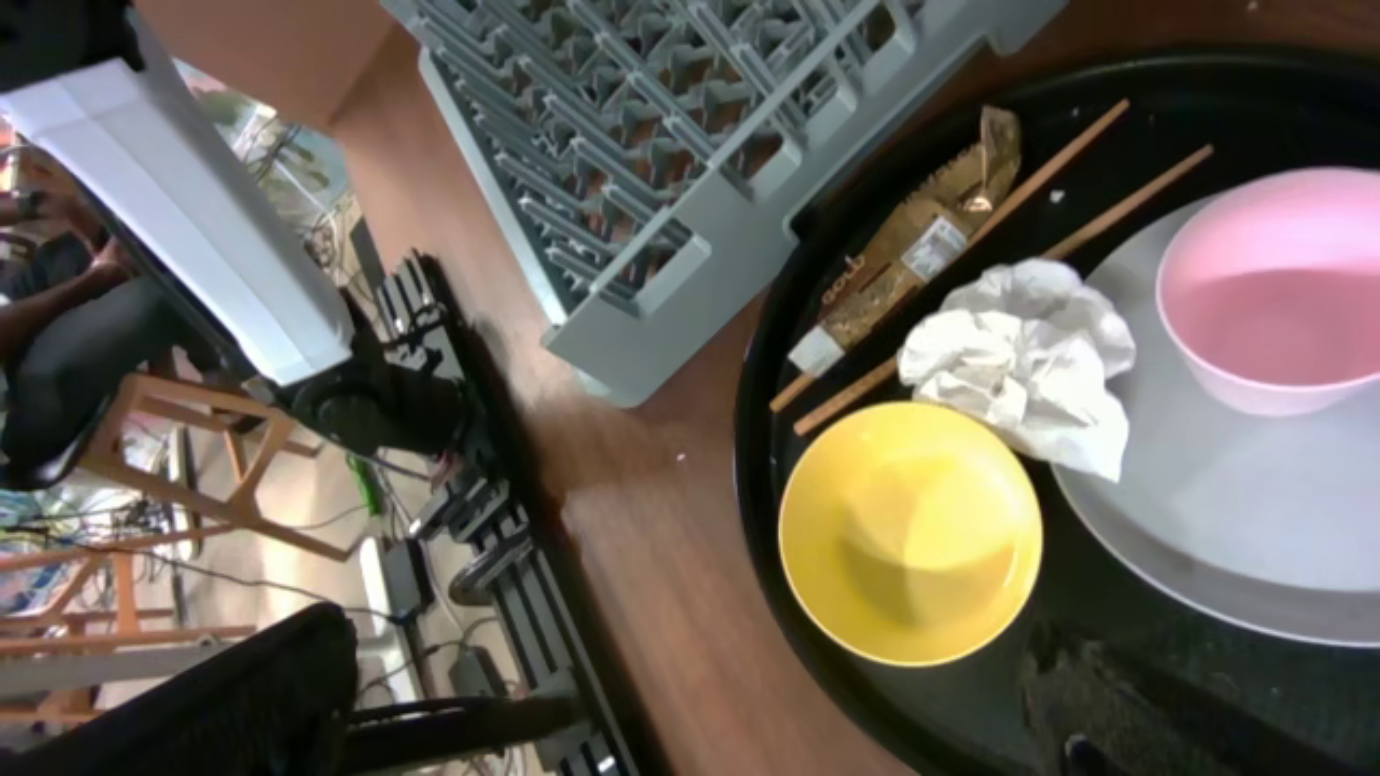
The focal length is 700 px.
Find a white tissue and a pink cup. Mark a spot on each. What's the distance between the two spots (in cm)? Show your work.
White tissue: pixel (1014, 356), depth: about 30.4 cm
Pink cup: pixel (1305, 294), depth: about 28.0 cm
Gap in the image plane: about 11.0 cm
Depth gap = 30.4 - 28.0 = 2.4 cm
Straight-line distance = sqrt(gap in the image plane^2 + depth gap^2) = sqrt(11.0^2 + 2.4^2) = 11.3 cm
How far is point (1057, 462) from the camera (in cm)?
30.8
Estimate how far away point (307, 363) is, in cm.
42.0
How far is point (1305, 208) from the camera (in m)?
0.23
